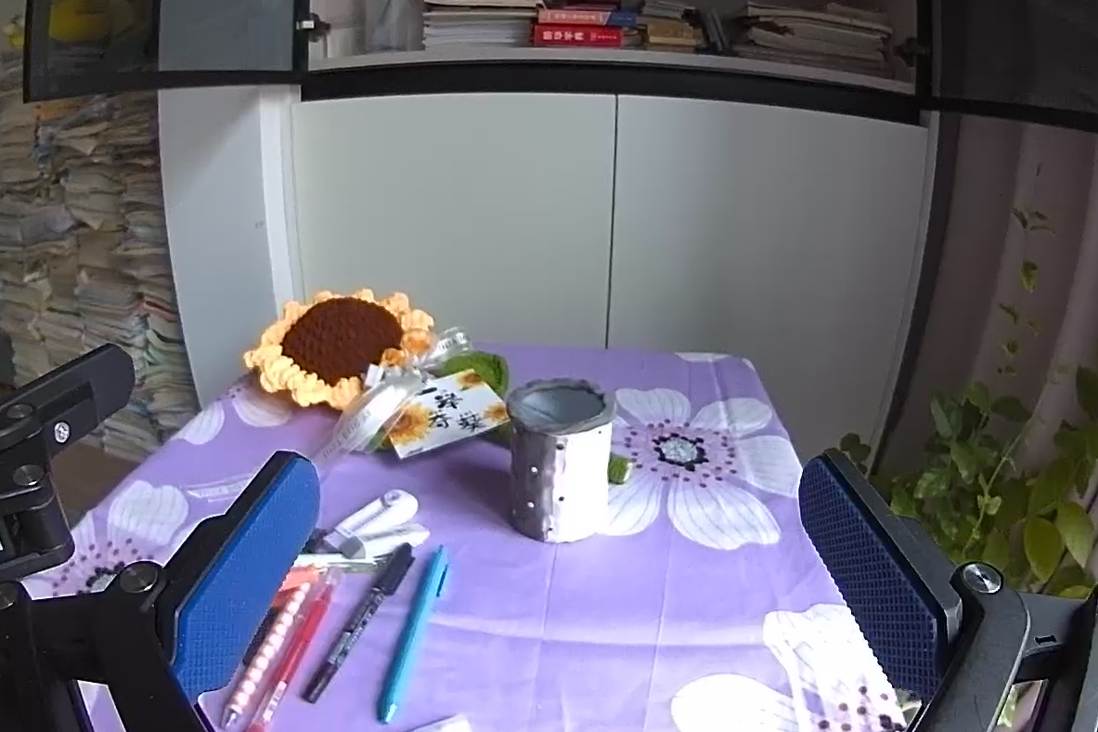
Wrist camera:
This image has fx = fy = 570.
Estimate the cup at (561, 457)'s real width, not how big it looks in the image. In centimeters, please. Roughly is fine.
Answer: Approx. 6 cm
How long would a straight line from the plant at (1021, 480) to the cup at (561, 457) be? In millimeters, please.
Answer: Approx. 558 mm
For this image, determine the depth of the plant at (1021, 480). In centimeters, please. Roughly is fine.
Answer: Approx. 47 cm
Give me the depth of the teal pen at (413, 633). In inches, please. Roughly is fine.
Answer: Approx. 11 in
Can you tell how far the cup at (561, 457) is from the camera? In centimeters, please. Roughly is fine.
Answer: Approx. 35 cm
